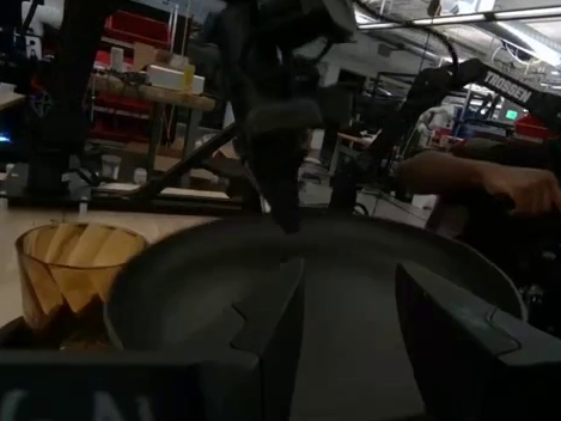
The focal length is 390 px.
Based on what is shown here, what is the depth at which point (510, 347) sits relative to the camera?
2.26 inches

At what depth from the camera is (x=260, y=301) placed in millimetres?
78

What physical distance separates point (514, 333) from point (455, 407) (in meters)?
0.019

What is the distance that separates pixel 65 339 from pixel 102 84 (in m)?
2.171

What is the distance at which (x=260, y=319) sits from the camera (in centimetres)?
7.0

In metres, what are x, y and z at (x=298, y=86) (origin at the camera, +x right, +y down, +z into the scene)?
(0.017, -0.113, 0.353)

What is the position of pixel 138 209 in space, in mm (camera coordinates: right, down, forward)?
(-261, -1, 749)

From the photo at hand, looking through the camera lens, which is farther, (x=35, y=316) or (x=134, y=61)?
(x=134, y=61)

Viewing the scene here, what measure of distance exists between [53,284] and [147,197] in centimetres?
47.9

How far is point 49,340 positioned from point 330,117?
0.982 ft

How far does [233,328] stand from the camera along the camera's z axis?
0.068 metres

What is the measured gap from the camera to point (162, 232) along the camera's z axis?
2.194ft

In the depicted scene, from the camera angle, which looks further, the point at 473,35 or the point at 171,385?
the point at 473,35

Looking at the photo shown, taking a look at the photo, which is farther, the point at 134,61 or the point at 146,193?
the point at 134,61

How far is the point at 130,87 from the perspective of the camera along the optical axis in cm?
223.0

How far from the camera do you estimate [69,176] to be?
71.5 centimetres

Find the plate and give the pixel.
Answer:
[342, 270]

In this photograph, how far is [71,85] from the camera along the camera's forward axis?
0.602m
